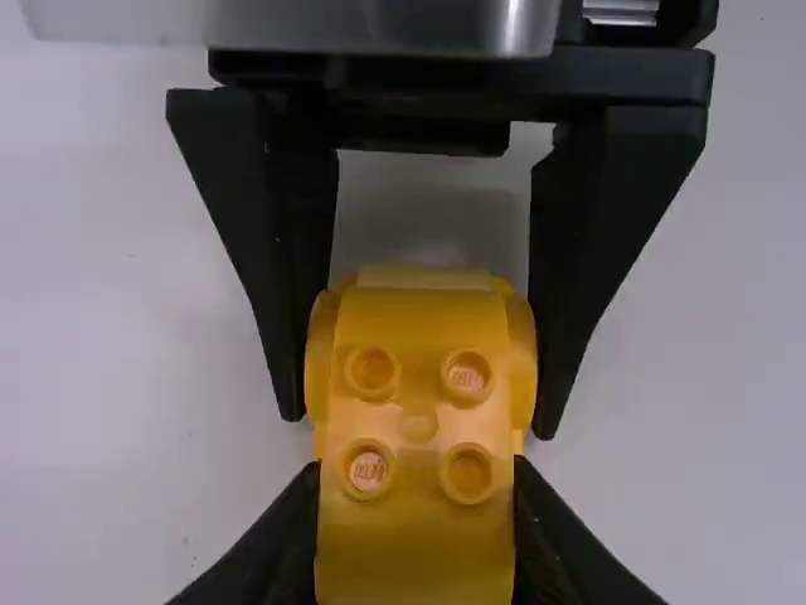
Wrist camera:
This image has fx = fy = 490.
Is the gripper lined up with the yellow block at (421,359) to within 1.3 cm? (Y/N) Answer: N
